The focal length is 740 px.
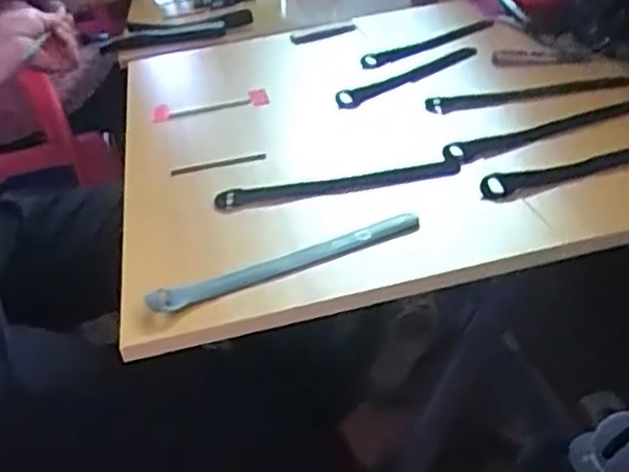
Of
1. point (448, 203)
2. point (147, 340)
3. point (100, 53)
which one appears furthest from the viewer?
point (100, 53)

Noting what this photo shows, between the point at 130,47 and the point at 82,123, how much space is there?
0.240m

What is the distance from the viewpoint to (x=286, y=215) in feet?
1.999

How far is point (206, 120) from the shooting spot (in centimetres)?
88.3

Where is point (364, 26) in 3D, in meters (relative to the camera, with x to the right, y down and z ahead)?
(0.082, -0.344, 1.219)

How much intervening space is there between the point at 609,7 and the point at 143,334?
77.3 cm

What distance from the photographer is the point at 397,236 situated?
554 millimetres

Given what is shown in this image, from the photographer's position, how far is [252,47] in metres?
1.145

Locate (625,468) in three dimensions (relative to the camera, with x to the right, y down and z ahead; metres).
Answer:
(0.133, 0.100, 0.316)

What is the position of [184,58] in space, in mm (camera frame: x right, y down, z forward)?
(-190, -259, 1094)

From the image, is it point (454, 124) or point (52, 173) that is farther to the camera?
point (52, 173)

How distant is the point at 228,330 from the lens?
482 mm

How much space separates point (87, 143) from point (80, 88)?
0.140 metres

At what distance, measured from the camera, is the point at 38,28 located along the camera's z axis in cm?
115.5

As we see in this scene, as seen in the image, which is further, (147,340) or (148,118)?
(148,118)

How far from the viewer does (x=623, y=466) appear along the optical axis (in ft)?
1.038

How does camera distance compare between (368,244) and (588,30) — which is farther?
(588,30)

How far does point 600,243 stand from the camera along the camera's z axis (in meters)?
0.535

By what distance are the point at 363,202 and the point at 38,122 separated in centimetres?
106.1

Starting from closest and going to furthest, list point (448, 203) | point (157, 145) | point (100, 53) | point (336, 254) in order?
point (336, 254) < point (448, 203) < point (157, 145) < point (100, 53)

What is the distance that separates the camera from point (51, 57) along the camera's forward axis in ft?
3.734

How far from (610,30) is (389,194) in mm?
534

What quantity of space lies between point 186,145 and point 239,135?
0.219 ft
